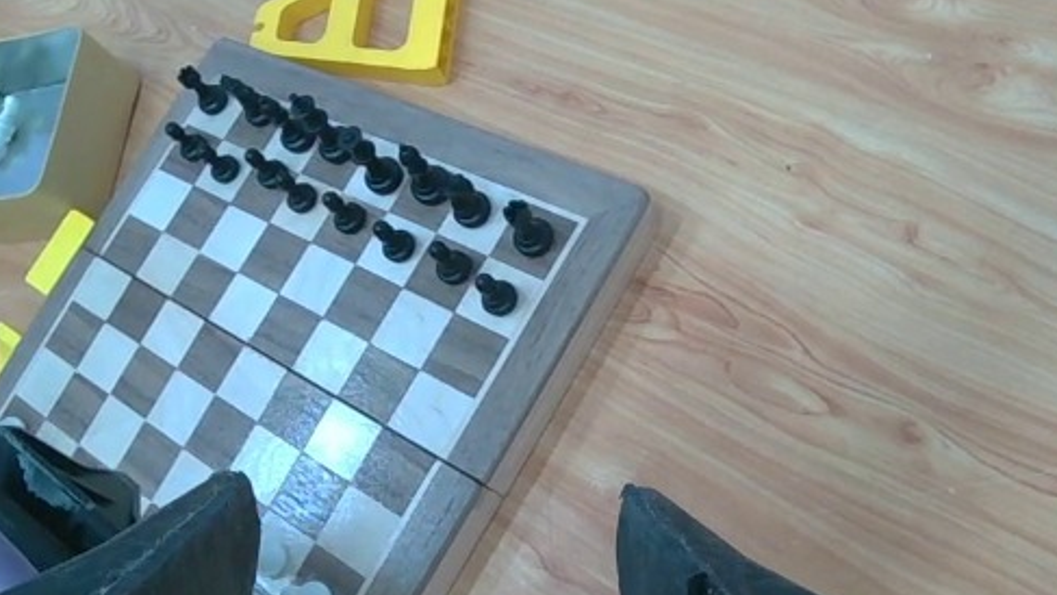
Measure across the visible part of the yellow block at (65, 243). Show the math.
Real size: about 5.1 cm
Opposite edges: (35, 289), (84, 215)
Size in the image = sqrt((84 - 35)^2 + (289 - 215)^2) = 89 px
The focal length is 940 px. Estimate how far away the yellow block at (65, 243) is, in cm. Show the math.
Depth = focal length * real size / size in the image = 940 * 5.1 / 89 = 53.9 cm
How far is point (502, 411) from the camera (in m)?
0.390
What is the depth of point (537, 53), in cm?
47.5
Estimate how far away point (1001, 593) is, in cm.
32.5
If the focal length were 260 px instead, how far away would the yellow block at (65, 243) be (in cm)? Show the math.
Depth = focal length * real size / size in the image = 260 * 5.1 / 89 = 14.9 cm
